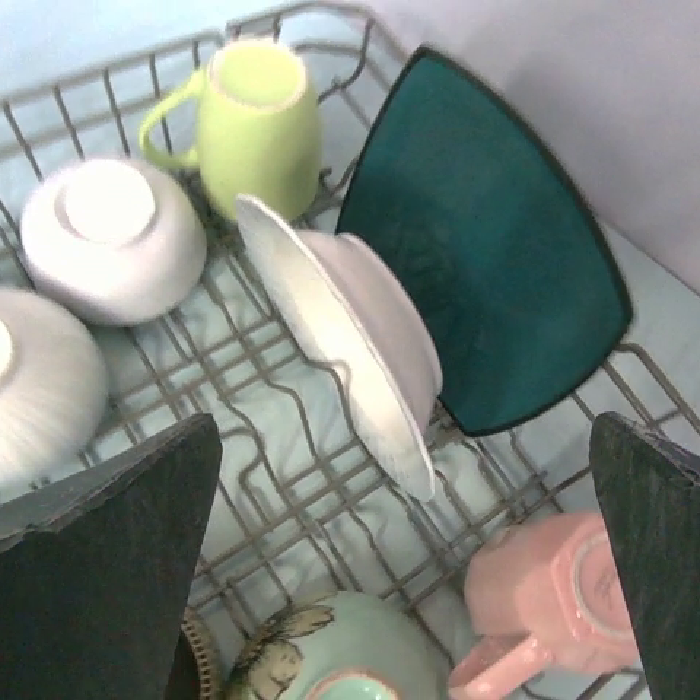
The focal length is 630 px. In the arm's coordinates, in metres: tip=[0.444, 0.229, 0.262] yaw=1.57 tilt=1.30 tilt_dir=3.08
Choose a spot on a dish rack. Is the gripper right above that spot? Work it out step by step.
Dish rack: pixel (328, 538)
Spot straight below the gripper: (327, 546)
Offset right in the image ≈ 0.001 m
Offset up in the image ≈ 0.004 m
Image right, in the arm's axes = (cos(yaw), sin(yaw)) = (cos(1.57), sin(1.57)) = (0.001, 1.000)
Image up, in the arm's axes = (-sin(yaw), cos(yaw)) = (-1.000, 0.001)
Move = offset right × image right + offset up × image up = 0.001 × (0.001, 1.000) + 0.004 × (-1.000, 0.001) = (-0.004, 0.001) m
New position = tip + move = (0.444, 0.229) + (-0.004, 0.001) = (0.440, 0.230) m
Length of the move = √((-0.004)² + 0.001²) = 0.004 m
Lined up (within 0.02 m)? 0.004 < 0.02, so yes
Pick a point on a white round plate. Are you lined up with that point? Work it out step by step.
White round plate: pixel (306, 295)
Spot straight below the gripper: (327, 546)
Offset right in the image ≈ -0.021 m
Offset up in the image ≈ 0.134 m
Image right, in the arm's axes = (cos(yaw), sin(yaw)) = (cos(1.57), sin(1.57)) = (0.001, 1.000)
Image up, in the arm's axes = (-sin(yaw), cos(yaw)) = (-1.000, 0.001)
Move = offset right × image right + offset up × image up = -0.021 × (0.001, 1.000) + 0.134 × (-1.000, 0.001) = (-0.134, -0.021) m
New position = tip + move = (0.444, 0.229) + (-0.134, -0.021) = (0.310, 0.208) m
Length of the move = √((-0.134)² + (-0.021)²) = 0.136 m
Lined up (within 0.02 m)? 0.136 ≥ 0.02, so no
